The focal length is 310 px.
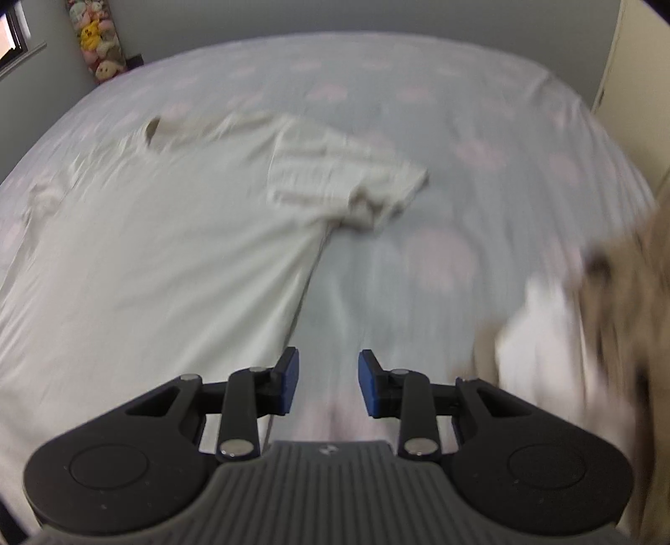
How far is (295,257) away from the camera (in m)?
0.291

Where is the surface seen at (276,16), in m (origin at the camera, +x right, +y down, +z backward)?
(-0.284, -1.402, -1.190)

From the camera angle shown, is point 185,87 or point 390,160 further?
point 185,87

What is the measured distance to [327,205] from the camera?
0.321 meters

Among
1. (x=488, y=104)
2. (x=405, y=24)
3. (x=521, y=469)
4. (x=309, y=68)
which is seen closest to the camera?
(x=521, y=469)

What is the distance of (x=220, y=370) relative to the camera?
0.237 metres

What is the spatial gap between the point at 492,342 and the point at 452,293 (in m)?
0.062

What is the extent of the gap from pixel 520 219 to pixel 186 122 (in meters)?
0.530

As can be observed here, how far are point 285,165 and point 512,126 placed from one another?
37.7 cm

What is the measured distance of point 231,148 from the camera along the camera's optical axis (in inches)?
15.55

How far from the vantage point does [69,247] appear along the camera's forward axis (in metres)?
0.328

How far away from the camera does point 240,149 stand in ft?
1.280

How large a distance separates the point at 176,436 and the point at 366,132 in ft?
1.390

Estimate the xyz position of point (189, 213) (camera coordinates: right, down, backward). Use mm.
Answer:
(-164, -82, -334)

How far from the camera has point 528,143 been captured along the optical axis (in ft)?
1.265

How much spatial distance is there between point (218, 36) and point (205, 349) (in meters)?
1.878

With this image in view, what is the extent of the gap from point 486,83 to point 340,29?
1169mm

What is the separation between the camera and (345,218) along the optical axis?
30.5 centimetres

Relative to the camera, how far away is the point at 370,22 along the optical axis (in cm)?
117.2

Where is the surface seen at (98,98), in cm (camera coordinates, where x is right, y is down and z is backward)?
(-79.2, -63.3, -71.1)

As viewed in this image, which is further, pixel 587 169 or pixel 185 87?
pixel 185 87

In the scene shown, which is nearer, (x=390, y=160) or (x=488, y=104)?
(x=390, y=160)

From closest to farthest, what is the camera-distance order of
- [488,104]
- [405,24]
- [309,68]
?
[488,104]
[309,68]
[405,24]
